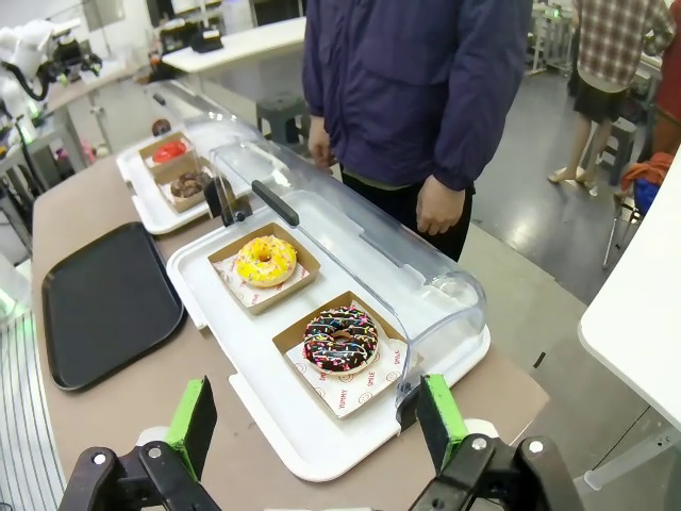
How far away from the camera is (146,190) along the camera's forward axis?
822 millimetres

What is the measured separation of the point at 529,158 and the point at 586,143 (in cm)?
48.3

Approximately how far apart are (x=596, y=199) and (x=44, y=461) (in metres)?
2.704

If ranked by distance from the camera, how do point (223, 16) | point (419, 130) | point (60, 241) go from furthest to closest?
point (223, 16)
point (60, 241)
point (419, 130)

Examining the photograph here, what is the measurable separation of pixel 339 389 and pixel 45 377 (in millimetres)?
487

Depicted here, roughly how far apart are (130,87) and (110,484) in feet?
15.406

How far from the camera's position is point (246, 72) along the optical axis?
3654mm

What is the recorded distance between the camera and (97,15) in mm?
3001

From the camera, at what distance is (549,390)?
120.7 centimetres

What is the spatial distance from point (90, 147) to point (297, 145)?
1.798 meters

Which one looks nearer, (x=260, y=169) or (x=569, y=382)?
(x=260, y=169)

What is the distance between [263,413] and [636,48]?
217.5 cm

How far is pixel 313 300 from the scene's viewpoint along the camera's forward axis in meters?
0.558

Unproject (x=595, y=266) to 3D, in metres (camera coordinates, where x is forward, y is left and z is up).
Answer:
(1.617, -1.254, -0.017)

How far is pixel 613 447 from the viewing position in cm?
97.9

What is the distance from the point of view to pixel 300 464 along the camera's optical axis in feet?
1.224

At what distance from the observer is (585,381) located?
1.200 m

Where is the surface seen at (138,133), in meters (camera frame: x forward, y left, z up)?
(2.923, 1.769, 1.133)

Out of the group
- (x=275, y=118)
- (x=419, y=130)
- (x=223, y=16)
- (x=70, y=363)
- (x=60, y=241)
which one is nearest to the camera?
(x=70, y=363)

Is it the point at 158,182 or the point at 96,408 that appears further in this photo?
the point at 158,182

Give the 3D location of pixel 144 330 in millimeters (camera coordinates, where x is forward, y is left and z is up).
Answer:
(542, 307, -105)

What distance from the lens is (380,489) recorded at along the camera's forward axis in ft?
1.211

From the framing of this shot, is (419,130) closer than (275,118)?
Yes
